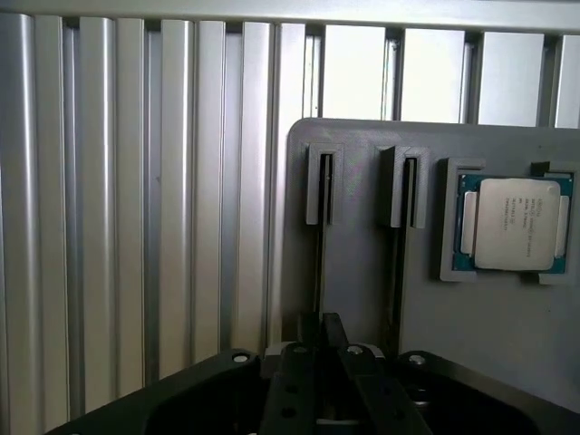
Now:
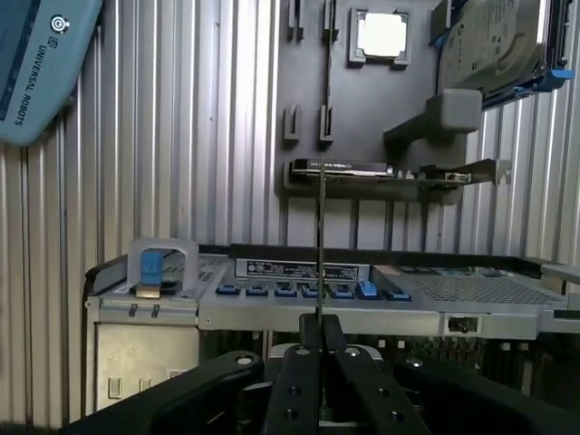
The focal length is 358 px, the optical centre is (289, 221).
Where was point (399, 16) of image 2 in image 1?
[553, 181]
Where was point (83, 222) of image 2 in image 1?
out of view
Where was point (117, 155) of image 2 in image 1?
out of view
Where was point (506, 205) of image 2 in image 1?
out of view
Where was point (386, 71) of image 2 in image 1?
[513, 285]
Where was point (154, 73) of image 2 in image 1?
[31, 289]
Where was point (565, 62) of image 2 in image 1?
out of view
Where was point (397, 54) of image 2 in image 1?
[548, 267]
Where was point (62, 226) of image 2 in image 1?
out of view
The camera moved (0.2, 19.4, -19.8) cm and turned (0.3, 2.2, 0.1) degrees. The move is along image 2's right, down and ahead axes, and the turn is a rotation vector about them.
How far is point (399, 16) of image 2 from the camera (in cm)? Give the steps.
In image 1: (553, 181)
Lens distortion: small
Without the rotation = (553, 181) rotated by (-0.3, -2.2, -0.1) degrees = (532, 184)
Parallax in y = 184 - 16 = 168 px
Pixels from centre = 184 - 221 = -37 px
Depth = (focal length · move down - pixels from centre · move ahead) / parallax = (358 · 19.4 - (-37) · (-19.8)) / 168 = (6945.2 - 732.6) / 168 = 6212.6 / 168 = 37.0 cm
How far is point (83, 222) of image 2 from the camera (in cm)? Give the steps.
In image 1: out of view, so can't triangulate
Depth ≈ 38.3 cm
